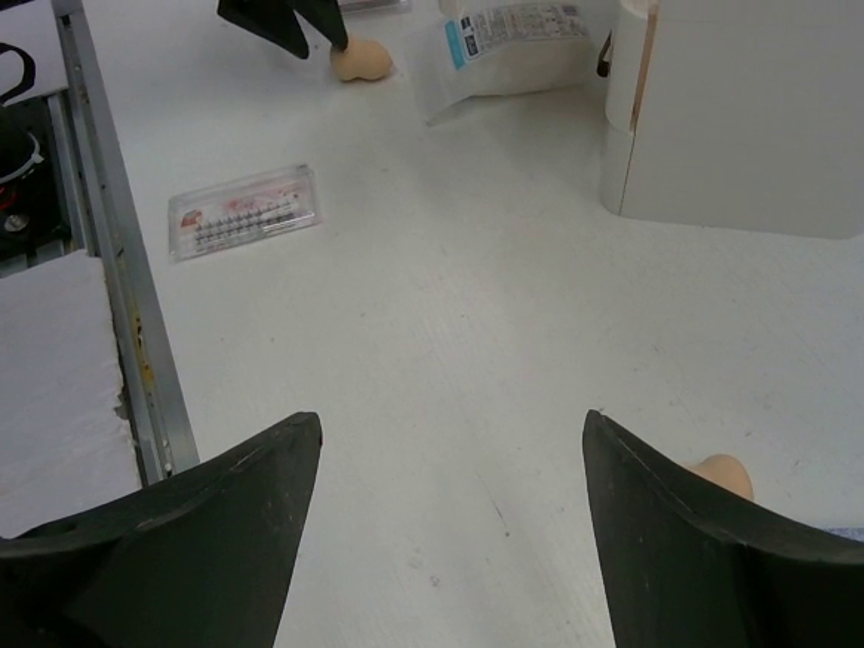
### To move the cream box at x=786, y=104 farther from the middle of the picture, which way would it have to go, right or left?
right

### Between the cream box at x=786, y=104 and the image centre, which has the larger pixel x-coordinate, the centre or the object?
the object

